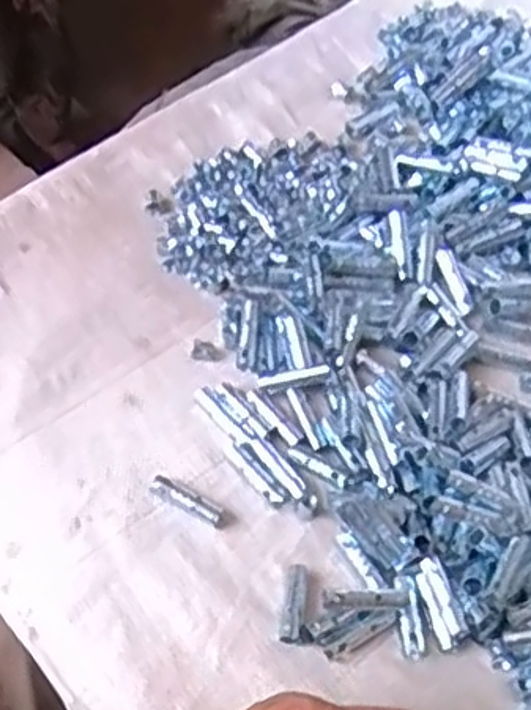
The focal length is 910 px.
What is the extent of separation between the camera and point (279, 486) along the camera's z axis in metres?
0.490

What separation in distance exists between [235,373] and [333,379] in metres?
0.056

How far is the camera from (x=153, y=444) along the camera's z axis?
0.504m

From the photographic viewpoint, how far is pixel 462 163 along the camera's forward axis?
61.9 cm

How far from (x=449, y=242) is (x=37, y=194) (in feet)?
0.859

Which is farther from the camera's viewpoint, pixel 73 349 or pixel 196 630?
pixel 73 349

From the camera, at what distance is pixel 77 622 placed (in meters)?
0.436

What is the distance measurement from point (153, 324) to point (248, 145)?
0.149 metres

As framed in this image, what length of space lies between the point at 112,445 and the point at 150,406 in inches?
1.35

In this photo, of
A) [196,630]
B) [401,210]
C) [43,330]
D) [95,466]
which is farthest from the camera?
[401,210]

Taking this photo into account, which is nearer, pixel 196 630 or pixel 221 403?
pixel 196 630

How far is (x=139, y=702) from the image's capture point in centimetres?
41.6

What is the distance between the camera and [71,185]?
1.961 feet

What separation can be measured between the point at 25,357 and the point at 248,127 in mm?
229

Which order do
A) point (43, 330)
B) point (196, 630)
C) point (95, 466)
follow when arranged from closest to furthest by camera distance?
point (196, 630)
point (95, 466)
point (43, 330)

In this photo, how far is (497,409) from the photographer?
0.525 metres

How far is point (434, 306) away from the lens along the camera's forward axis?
57.6 cm

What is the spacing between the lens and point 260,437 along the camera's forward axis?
0.507 metres

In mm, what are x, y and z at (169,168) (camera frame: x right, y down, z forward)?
(-64, -119, 619)

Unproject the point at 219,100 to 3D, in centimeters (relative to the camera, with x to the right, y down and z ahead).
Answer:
(-3.3, -17.0, 65.7)

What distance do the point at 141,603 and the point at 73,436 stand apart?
106mm

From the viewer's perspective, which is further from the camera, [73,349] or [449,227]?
[449,227]

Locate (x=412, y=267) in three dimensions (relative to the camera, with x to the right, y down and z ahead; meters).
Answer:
(0.088, -0.051, 0.585)
